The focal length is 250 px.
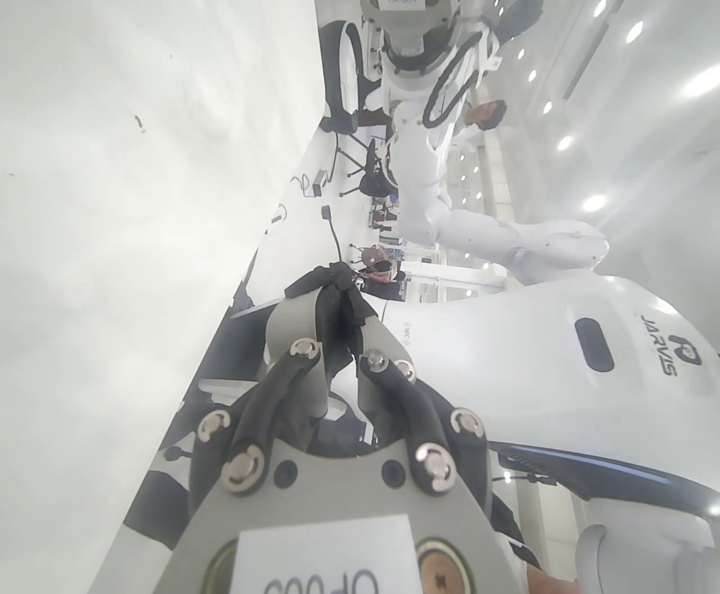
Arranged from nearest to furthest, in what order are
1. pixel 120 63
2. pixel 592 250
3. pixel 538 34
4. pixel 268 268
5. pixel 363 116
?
pixel 120 63, pixel 592 250, pixel 268 268, pixel 363 116, pixel 538 34

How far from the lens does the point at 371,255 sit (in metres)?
4.10

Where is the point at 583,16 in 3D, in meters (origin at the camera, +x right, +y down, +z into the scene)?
(3.819, -4.480, 4.033)

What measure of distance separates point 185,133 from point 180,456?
142.6 centimetres

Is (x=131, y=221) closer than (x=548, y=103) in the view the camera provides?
Yes

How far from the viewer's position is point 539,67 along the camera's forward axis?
15.465 ft

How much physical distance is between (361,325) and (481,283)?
594.9 centimetres

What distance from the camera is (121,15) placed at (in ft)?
0.62

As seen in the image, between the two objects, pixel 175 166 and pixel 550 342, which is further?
pixel 550 342

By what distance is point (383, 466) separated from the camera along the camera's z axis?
6.3 cm

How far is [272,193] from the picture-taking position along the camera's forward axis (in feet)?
1.41

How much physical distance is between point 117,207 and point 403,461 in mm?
268

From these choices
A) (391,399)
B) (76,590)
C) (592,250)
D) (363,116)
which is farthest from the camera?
(363,116)

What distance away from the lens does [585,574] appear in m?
0.30

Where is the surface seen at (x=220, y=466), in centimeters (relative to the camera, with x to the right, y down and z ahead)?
(-3.3, 4.5, 6.6)

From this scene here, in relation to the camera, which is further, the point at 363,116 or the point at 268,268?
the point at 363,116

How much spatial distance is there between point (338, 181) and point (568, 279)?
10.298ft

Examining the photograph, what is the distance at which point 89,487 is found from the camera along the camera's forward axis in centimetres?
21.2

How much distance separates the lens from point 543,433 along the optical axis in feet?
1.01

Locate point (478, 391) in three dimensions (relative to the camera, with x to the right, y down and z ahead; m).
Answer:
(0.180, 0.131, 0.341)

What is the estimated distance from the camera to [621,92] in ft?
12.20

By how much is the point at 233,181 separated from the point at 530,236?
49.9 centimetres

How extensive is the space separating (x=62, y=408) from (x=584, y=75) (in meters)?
6.85
